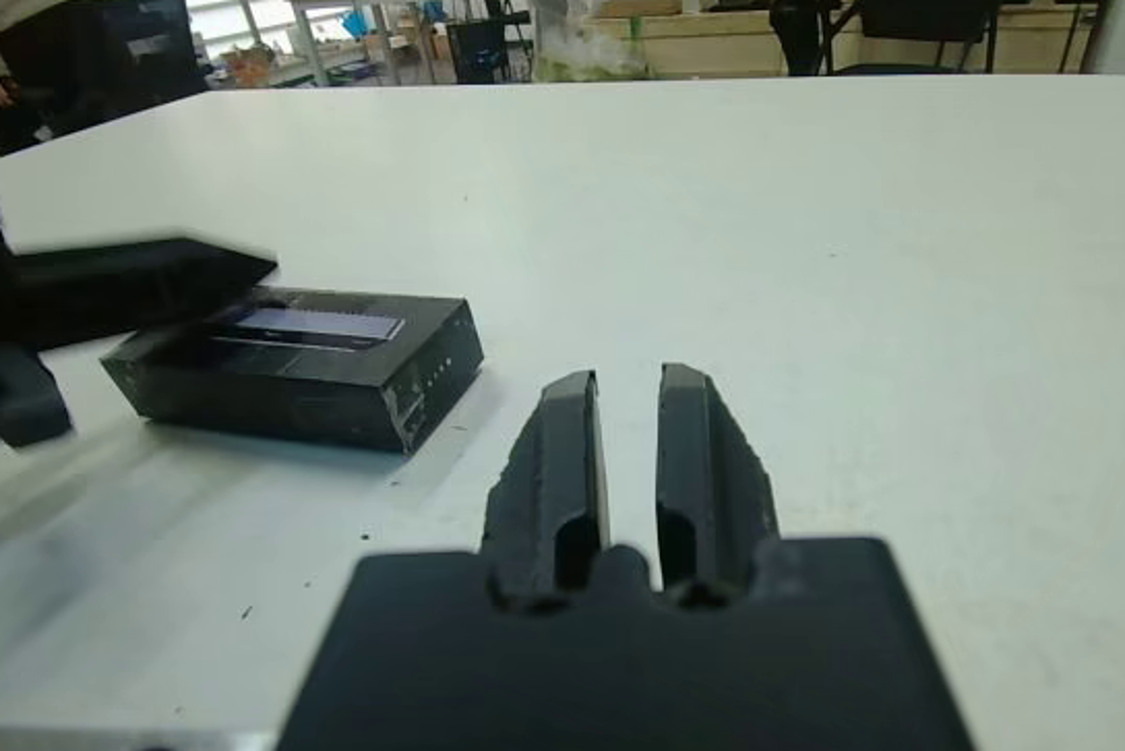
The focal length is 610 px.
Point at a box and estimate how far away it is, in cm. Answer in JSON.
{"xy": [352, 369], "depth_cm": 18.7}
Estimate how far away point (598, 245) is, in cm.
31.8
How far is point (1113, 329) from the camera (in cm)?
22.2
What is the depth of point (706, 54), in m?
2.28
